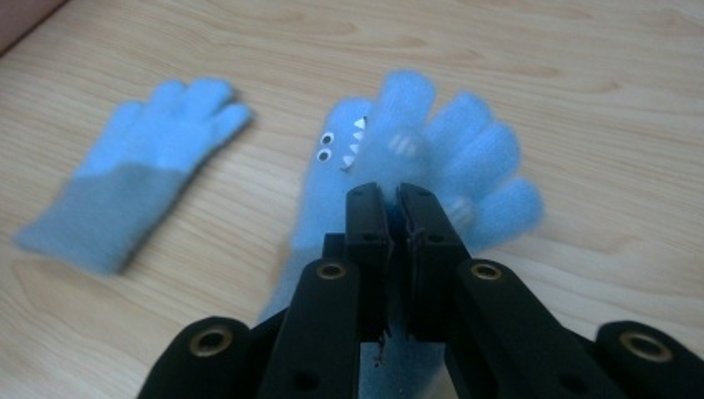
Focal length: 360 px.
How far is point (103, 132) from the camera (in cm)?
21.9
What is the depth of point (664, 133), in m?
0.191
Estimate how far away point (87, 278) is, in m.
0.181
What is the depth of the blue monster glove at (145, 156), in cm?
19.6
